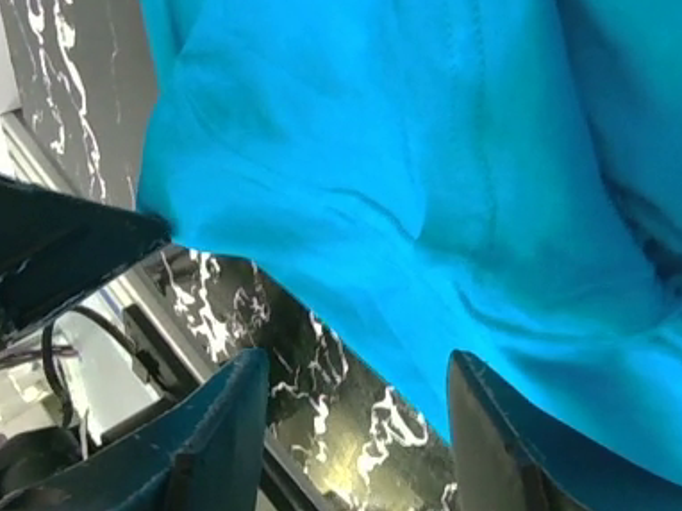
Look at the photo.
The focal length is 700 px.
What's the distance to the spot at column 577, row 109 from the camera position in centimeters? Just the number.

14.4

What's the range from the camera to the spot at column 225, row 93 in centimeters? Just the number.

24.7

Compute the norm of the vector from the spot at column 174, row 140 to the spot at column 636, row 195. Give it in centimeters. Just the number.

19.2

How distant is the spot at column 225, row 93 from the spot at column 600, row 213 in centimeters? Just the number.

14.6

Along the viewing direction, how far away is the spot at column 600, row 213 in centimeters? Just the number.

14.7

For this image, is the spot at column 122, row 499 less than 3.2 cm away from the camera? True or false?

false

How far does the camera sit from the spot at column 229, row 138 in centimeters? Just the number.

25.3

